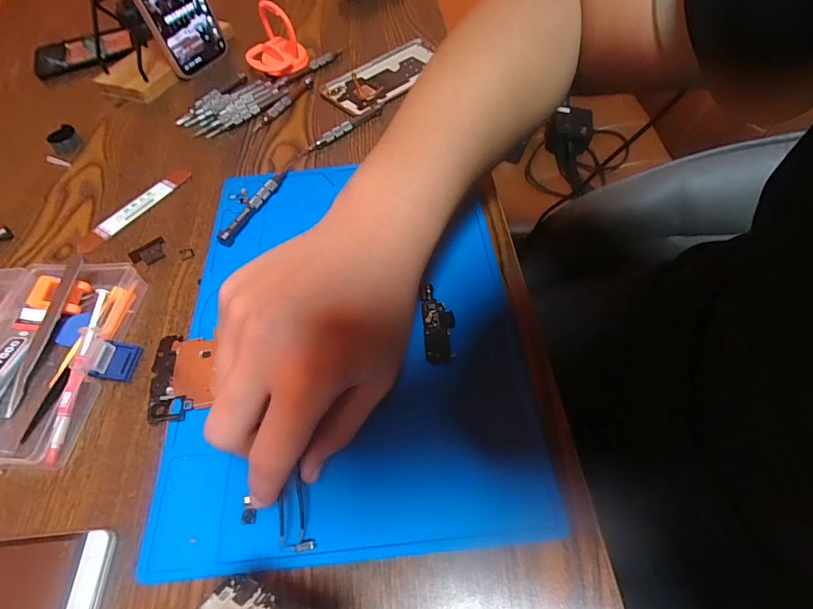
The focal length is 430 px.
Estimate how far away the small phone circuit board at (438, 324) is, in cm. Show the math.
Edge pixels: (431, 283), (438, 365)
Real size parallel to the image plane: about 5.8 cm
Size in pixels = sqrt((438 - 431)^2 + (365 - 283)^2) = 82 px
Depth = focal length * real size / size in pixels = 430 * 5.8 / 82 = 30.4 cm
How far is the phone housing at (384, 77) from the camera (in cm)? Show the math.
Edge pixels: (329, 102), (433, 50)
Real size parallel to the image plane: about 13.3 cm
Size in pixels = sqrt((433 - 329)^2 + (102 - 50)^2) = 116 px
Depth = focal length * real size / size in pixels = 430 * 13.3 / 116 = 49.3 cm
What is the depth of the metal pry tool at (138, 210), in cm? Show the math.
Edge pixels: (77, 252), (187, 171)
Real size parallel to the image plane: about 12.5 cm
Size in pixels = sqrt((187 - 77)^2 + (252 - 171)^2) = 137 px
Depth = focal length * real size / size in pixels = 430 * 12.5 / 137 = 39.2 cm
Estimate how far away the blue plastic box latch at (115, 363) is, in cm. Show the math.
Edge pixels: (124, 342), (107, 380)
Real size parallel to the image plane: about 2.9 cm
Size in pixels = sqrt((124 - 107)^2 + (380 - 342)^2) = 42 px
Depth = focal length * real size / size in pixels = 430 * 2.9 / 42 = 29.7 cm
